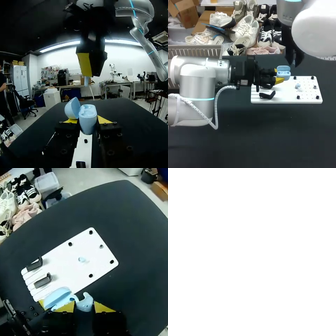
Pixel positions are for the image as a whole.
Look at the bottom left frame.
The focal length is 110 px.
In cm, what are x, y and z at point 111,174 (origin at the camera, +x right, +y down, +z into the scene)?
(52.1, -151.4, 162.7)

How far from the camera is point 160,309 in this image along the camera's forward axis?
28.7 centimetres

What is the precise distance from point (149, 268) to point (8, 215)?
3.023 feet

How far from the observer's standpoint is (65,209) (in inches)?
16.05

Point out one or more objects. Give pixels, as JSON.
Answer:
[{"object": "pale earbud", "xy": [84, 301]}]

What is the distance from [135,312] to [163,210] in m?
1.872

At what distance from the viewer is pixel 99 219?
39.1 cm

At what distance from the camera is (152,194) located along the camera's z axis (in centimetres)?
147.3

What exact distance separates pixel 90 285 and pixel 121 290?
10.3 cm

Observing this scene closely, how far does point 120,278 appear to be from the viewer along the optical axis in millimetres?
325

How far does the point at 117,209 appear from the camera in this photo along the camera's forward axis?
1.339ft

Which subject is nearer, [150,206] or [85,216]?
[85,216]

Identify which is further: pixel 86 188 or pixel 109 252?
pixel 86 188

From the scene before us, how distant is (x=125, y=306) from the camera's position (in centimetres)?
29.8

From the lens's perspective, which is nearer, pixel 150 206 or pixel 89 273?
pixel 89 273

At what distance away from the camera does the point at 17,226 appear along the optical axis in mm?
600

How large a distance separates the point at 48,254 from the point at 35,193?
2.157ft

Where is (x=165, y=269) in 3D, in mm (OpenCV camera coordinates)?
(325, 62, 333)
